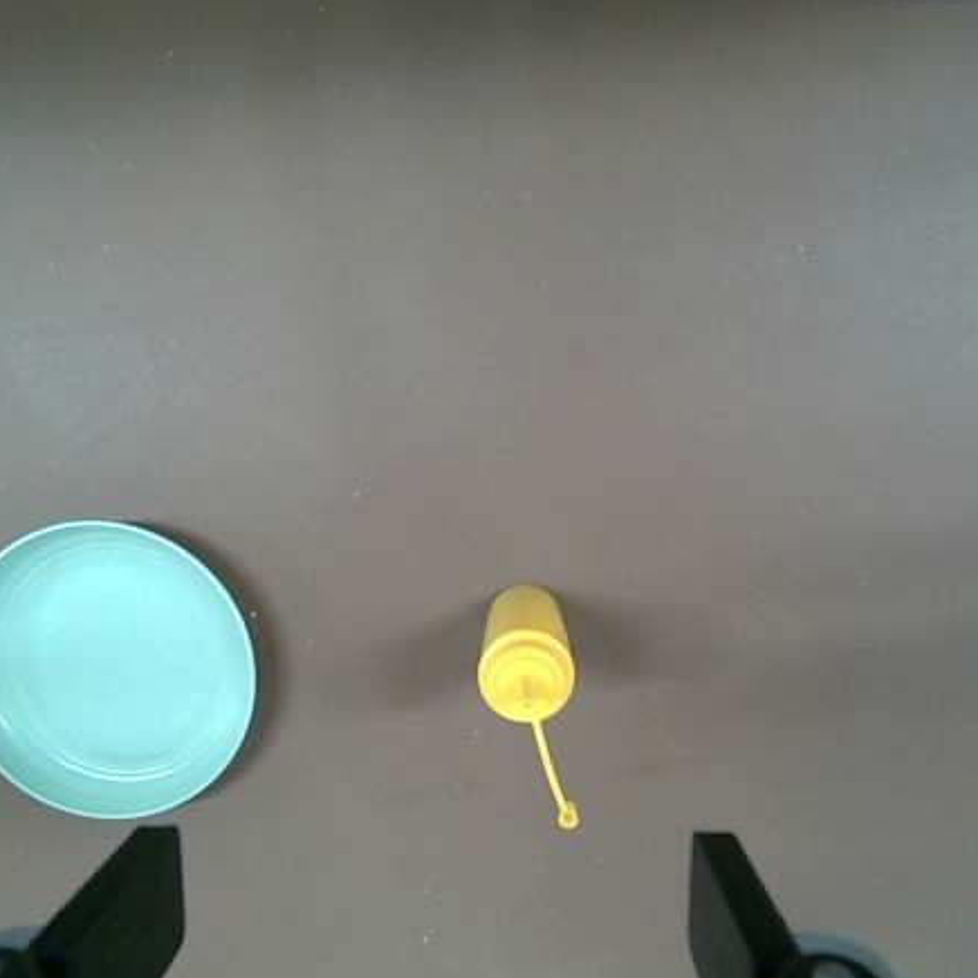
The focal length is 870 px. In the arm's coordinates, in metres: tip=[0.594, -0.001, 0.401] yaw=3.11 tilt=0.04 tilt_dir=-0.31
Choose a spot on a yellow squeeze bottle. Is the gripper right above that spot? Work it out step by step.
Yellow squeeze bottle: at (528, 667)
Where the gripper would land: (500, 561)
Offset right in the picture ≈ 0.017 m
Offset up in the picture ≈ -0.030 m
Picture right, in the arm's axes = (cos(yaw), sin(yaw)) = (cos(3.11), sin(3.11)) = (-1.000, 0.032)
Picture up, in the arm's axes = (-sin(yaw), cos(yaw)) = (-0.032, -1.000)
Move = offset right × picture right + offset up × picture up = 0.017 × (-1.000, 0.032) + (-0.030) × (-0.032, -1.000) = (-0.016, 0.031) m
New position = tip + move = (0.594, -0.001) + (-0.016, 0.031) = (0.578, 0.030) m
Distance to move = √((-0.016)² + 0.031²) = 0.035 m
Lined up (within 0.02 m)? 0.035 ≥ 0.02, so no
